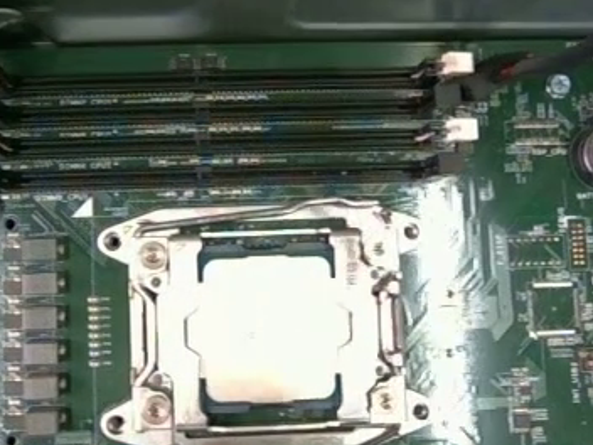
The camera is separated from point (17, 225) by 0.201 metres.
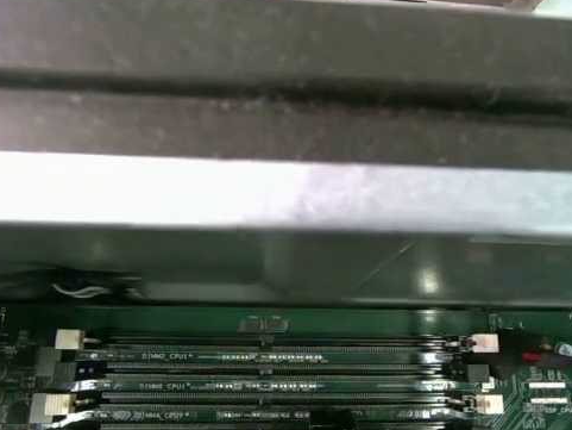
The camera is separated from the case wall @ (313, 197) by 0.035 metres.
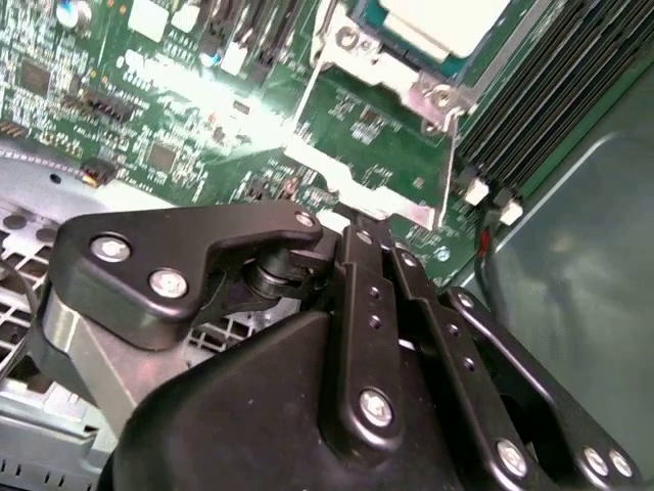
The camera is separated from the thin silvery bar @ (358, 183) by 0.194 metres.
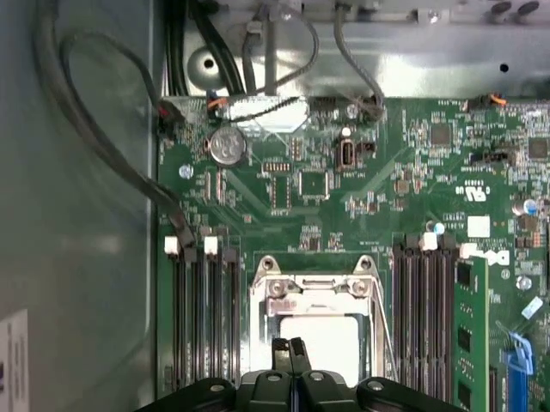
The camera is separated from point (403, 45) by 0.210 metres.
